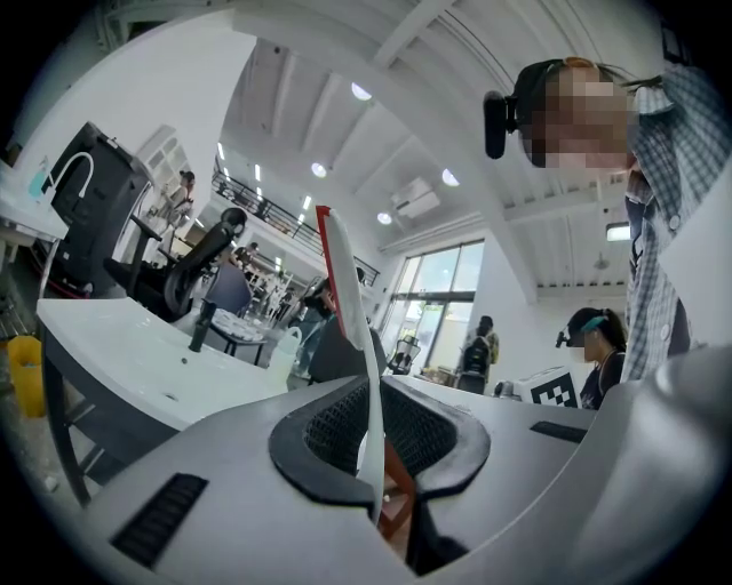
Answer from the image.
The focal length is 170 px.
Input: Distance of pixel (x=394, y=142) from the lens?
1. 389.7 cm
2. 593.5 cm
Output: 1.
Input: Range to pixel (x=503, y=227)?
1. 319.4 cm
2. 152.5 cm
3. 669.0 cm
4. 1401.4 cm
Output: 2.
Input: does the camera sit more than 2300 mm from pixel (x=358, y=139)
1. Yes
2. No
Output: 1.
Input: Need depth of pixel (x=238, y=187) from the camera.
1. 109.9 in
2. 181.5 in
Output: 2.
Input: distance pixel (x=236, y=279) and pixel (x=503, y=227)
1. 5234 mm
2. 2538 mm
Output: 2.
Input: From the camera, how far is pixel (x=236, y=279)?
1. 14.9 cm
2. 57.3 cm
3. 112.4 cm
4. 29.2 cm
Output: 3.
